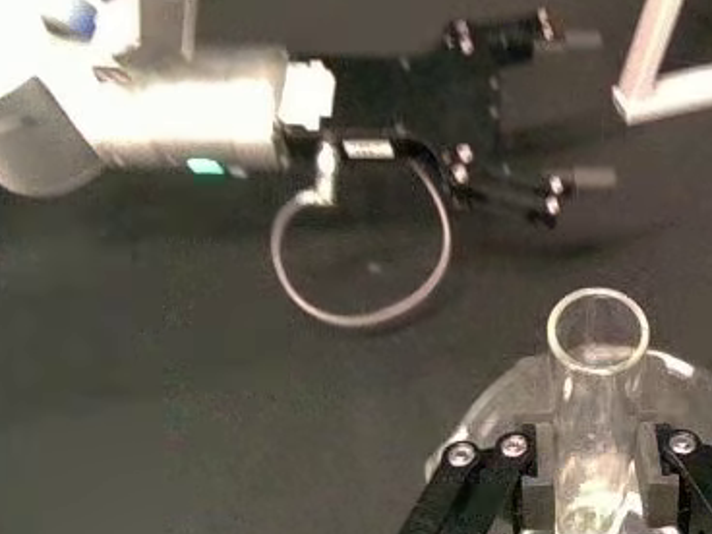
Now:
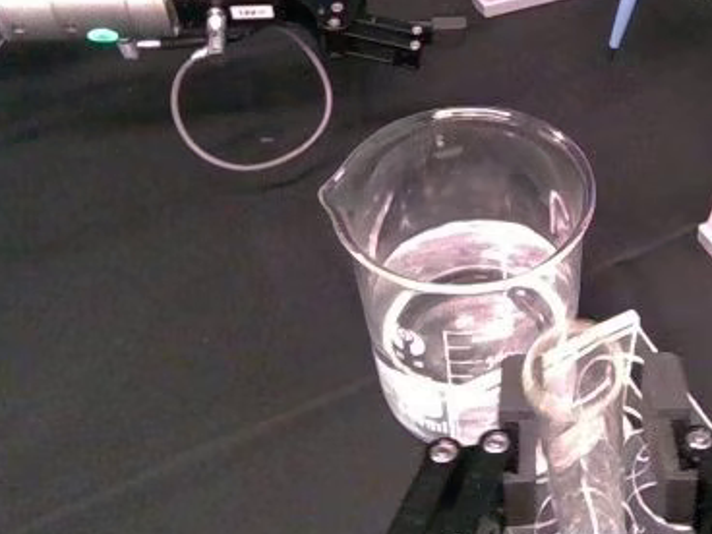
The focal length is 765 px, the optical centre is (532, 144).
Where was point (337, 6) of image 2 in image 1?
[465, 152]
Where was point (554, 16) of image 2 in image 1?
[707, 126]
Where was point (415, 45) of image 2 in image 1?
[552, 206]
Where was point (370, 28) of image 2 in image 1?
[502, 181]
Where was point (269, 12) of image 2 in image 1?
[388, 150]
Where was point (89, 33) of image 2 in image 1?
[190, 162]
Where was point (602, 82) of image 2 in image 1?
out of view
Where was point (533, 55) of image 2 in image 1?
[681, 177]
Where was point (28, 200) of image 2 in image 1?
[121, 321]
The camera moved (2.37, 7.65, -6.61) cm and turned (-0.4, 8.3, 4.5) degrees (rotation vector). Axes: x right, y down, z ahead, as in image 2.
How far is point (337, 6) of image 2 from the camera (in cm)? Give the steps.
Match in image 1: (465, 152)
Lens distortion: small
With the camera's turn undone = (465, 152) rotated by (0.4, -8.3, -4.5) degrees = (352, 157)
Parallax in y = 157 - 6 = 151 px
Pixels from centre = 157 - 144 = 13 px
Depth = (focal length * move down - pixels from centre * move ahead) / parallax = (765 * 7.65 - 13 * (-6.61)) / 151 = (5852.25 - (-85.93)) / 151 = 5938.18 / 151 = 39.3 cm
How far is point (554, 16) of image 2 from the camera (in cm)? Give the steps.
Match in image 1: (707, 126)
Lens distortion: small
With the camera's turn undone = (707, 126) rotated by (0.4, -8.3, -4.5) degrees = (591, 112)
Parallax in y = 112 - 16 = 96 px
Pixels from centre = 112 - 144 = -32 px
Depth = (focal length * move down - pixels from centre * move ahead) / parallax = (765 * 7.65 - (-32) * (-6.61)) / 96 = (5852.25 - 211.52) / 96 = 5640.73 / 96 = 58.8 cm
